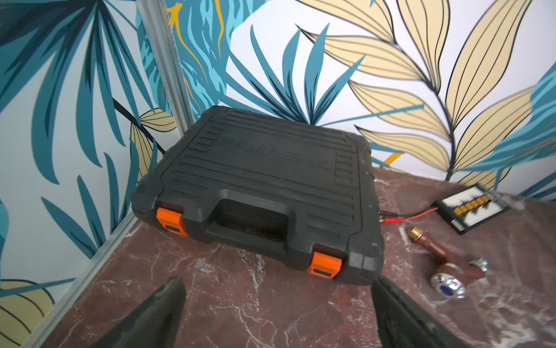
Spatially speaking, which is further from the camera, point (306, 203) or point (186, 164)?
point (186, 164)

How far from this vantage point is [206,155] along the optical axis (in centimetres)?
33.9

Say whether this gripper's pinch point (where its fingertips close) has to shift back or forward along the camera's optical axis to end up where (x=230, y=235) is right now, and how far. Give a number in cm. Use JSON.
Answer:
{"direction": "forward", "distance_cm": 18.0}

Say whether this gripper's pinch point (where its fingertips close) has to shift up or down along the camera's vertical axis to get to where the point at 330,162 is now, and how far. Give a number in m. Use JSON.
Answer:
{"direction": "up", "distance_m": 0.068}

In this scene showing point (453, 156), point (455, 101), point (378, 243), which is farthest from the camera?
point (453, 156)

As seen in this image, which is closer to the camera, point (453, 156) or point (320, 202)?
point (320, 202)

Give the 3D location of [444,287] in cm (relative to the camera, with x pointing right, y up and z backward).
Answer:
(24.1, -15.4, -27.9)

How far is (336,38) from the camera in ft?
1.106

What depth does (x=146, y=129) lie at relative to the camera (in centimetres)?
40.4

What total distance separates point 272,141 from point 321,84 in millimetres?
146

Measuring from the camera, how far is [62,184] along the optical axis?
27.0 cm

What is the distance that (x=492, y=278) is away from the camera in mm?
315

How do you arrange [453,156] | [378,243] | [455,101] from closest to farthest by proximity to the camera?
[378,243], [455,101], [453,156]

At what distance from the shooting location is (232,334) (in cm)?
24.5

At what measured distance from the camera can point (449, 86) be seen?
353 mm

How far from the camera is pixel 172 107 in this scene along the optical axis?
0.462 meters

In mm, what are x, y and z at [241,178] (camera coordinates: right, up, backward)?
(-57, -9, -310)

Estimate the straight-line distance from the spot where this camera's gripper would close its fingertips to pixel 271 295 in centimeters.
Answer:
21.3

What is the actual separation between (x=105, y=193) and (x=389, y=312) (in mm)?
428

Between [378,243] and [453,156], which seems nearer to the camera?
[378,243]

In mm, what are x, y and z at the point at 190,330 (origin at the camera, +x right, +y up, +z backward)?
(-109, -185, -244)

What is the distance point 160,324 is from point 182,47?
0.459m

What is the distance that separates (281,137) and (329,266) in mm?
231

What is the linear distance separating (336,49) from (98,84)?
390 millimetres

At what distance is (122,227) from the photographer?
36.8cm

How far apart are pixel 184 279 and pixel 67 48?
324mm

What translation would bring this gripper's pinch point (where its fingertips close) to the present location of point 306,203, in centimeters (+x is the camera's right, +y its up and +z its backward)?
(4.3, 0.8, -19.2)
